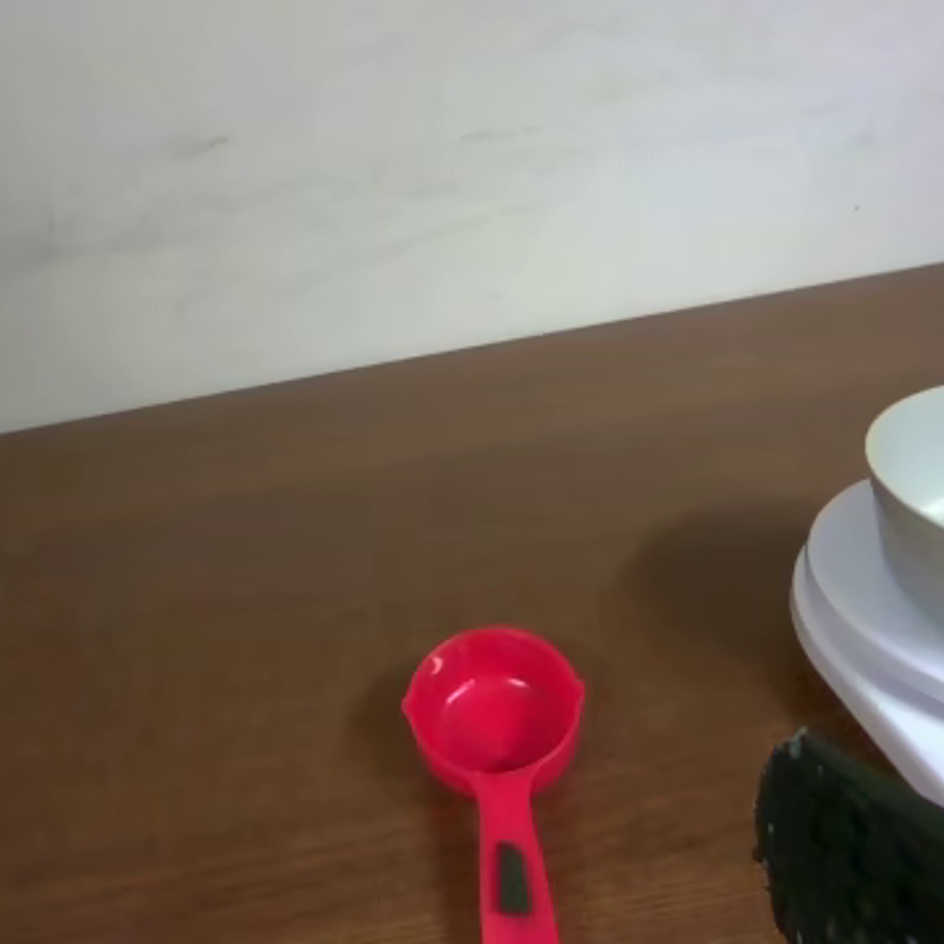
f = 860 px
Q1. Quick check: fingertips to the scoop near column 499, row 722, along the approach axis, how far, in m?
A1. Only counting the approach direction, the scoop near column 499, row 722 is forward of the fingertip plane by 0.162 meters.

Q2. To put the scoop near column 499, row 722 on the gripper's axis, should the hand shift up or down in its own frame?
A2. In the gripper frame, the vertical direction toward the scoop near column 499, row 722 is down.

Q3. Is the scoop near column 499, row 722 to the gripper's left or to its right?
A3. The side of the gripper that the scoop near column 499, row 722 is on is the right.

